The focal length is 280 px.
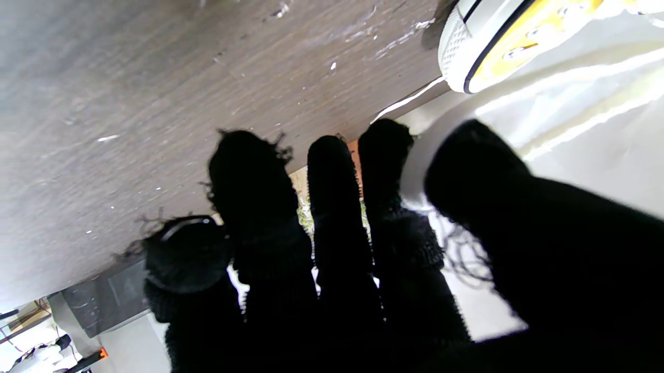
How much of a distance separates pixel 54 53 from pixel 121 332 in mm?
672

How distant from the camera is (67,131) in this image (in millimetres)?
119

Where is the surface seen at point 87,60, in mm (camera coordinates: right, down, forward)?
(-78, -42, 90)

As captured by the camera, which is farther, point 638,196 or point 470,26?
point 638,196

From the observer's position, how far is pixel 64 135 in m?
0.122

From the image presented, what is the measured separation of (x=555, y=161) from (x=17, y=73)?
0.621m

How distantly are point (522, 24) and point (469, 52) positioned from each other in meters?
0.029

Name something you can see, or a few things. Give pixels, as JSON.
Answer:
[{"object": "pale band", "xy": [425, 155]}]

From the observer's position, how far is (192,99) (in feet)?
0.462

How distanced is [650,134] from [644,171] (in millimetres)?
63

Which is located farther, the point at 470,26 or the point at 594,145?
the point at 594,145

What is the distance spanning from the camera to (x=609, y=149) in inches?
18.34

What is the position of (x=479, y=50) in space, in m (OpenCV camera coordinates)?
(0.087, -0.082, 0.163)

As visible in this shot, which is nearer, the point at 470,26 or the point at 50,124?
the point at 50,124

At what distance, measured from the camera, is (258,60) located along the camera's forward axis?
13.4cm

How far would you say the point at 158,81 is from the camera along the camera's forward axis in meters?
0.116

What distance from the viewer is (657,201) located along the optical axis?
473 mm

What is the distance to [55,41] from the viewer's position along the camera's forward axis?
78mm
